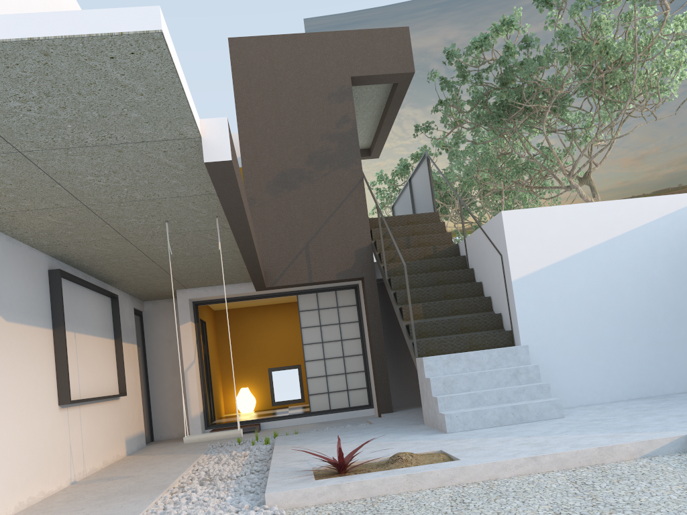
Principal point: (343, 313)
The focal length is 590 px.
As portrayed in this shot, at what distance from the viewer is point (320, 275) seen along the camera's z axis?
8523 millimetres

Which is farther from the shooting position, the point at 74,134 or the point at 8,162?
the point at 8,162

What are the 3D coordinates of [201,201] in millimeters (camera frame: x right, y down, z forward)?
(-1090, -861, 4551)

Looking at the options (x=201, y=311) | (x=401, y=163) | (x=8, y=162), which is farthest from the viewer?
(x=401, y=163)

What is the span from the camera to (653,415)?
5117 mm

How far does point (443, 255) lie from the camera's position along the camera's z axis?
8.23 meters

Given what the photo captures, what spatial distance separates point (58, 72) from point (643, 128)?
20236 millimetres

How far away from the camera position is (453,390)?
6.00m

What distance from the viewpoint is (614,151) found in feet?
63.3

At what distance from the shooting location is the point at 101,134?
3.17m

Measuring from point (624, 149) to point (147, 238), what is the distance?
18.1 metres

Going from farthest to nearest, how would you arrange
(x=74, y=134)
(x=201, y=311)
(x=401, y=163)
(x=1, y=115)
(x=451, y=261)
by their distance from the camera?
1. (x=401, y=163)
2. (x=201, y=311)
3. (x=451, y=261)
4. (x=74, y=134)
5. (x=1, y=115)

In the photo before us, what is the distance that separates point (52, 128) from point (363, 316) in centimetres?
642

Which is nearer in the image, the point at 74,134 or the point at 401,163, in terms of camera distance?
the point at 74,134

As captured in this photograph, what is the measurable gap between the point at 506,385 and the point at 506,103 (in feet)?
15.3

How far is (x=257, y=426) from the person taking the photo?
28.0 ft

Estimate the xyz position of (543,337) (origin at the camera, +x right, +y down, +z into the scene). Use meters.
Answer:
(2.20, 0.27, 6.52)

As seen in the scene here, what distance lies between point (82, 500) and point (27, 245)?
7.41 feet

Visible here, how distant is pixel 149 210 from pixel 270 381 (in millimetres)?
7433

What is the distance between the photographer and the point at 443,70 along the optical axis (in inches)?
835

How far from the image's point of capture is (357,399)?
30.1ft

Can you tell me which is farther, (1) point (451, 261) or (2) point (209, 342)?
(2) point (209, 342)

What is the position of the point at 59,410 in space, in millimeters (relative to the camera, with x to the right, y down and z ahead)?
(-2639, 904, 5501)
